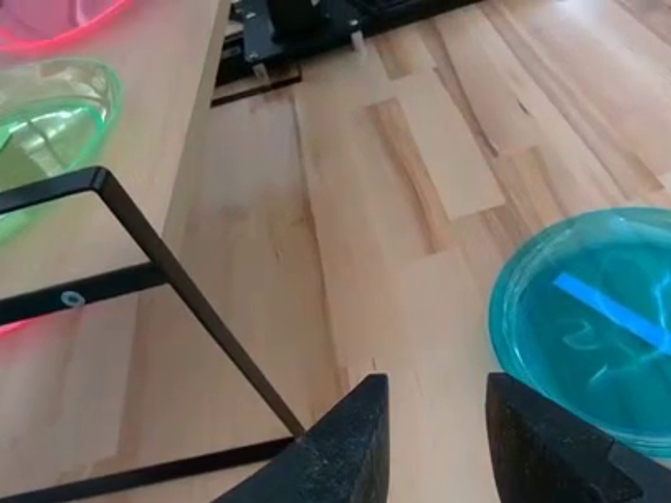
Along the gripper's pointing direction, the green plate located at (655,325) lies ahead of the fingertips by 16.6 centimeters.
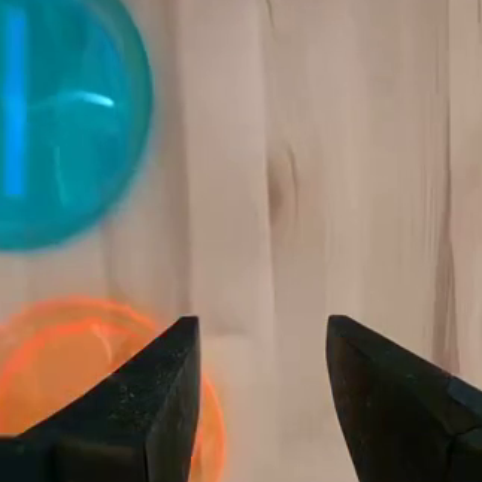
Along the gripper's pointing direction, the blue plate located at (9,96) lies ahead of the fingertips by 17.8 centimeters.
